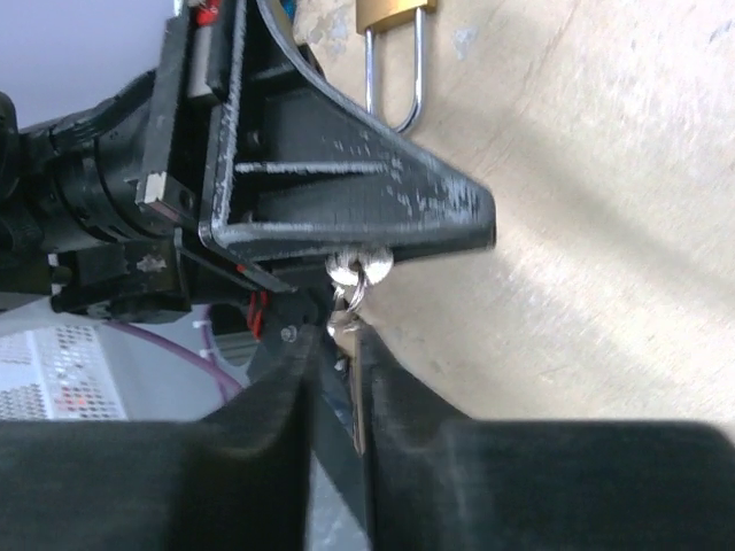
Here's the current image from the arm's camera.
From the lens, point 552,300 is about 25 centimetres away.
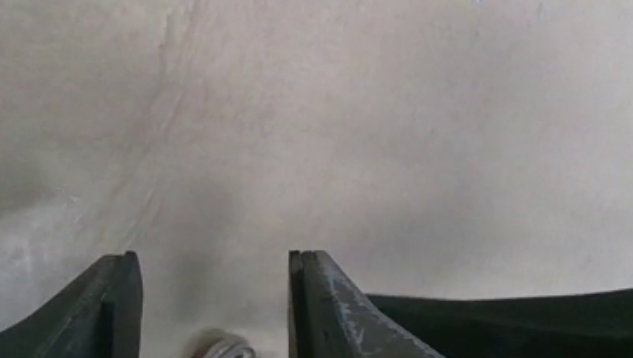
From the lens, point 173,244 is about 18 centimetres away.
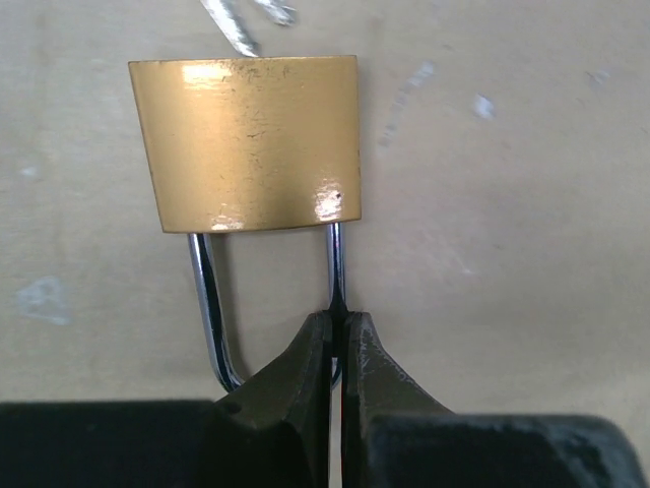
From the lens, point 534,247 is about 14 centimetres away.
